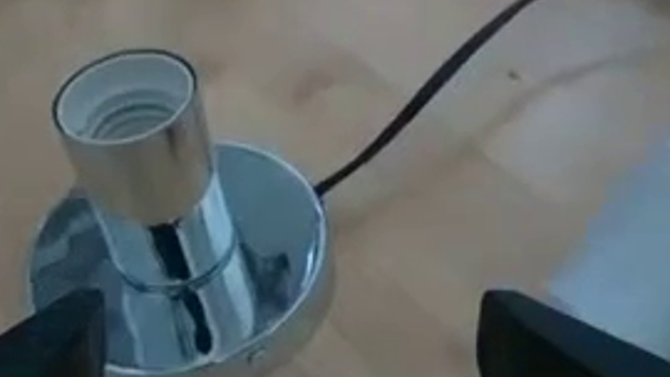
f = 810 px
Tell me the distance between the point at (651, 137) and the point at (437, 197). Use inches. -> approximately 3.1 inches
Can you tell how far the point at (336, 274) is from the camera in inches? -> approximately 10.7 inches
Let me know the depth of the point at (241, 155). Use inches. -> approximately 11.4 inches
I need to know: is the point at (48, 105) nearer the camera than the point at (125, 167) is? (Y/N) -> N
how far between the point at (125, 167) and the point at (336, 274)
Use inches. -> approximately 3.5 inches
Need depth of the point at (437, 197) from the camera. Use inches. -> approximately 11.5 inches
